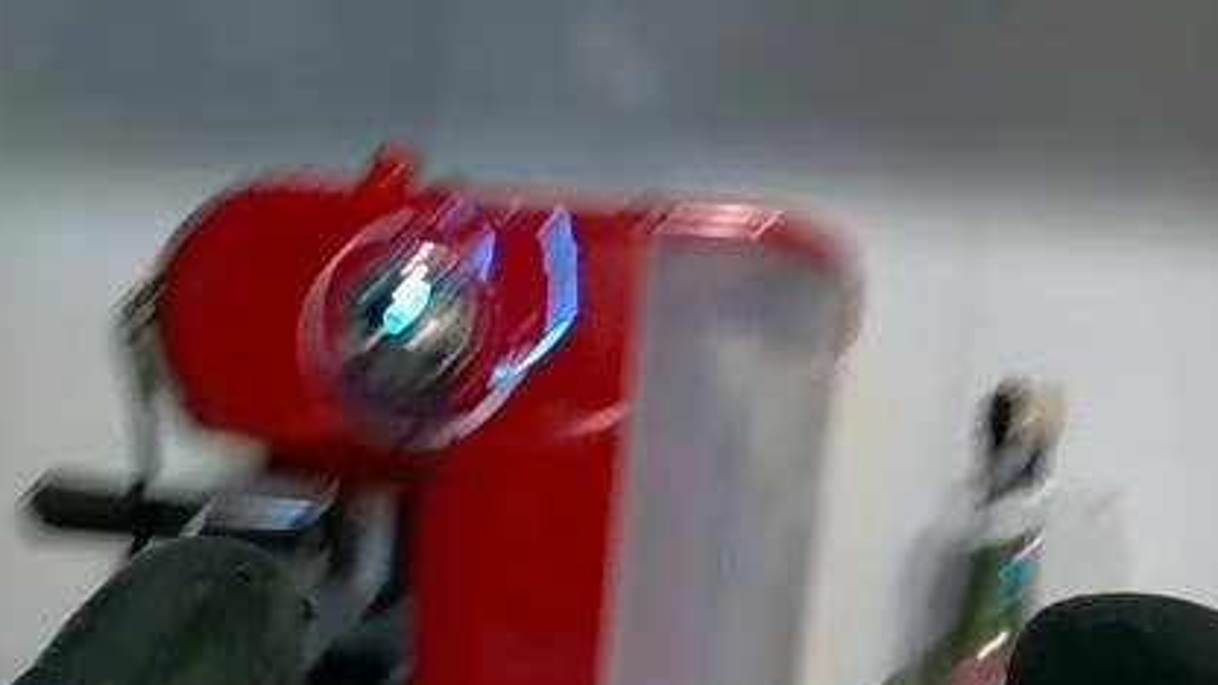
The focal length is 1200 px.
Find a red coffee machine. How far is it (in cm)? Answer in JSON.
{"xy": [534, 414], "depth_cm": 38.8}
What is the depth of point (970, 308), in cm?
58.8
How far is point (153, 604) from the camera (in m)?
0.080
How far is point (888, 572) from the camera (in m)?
0.587
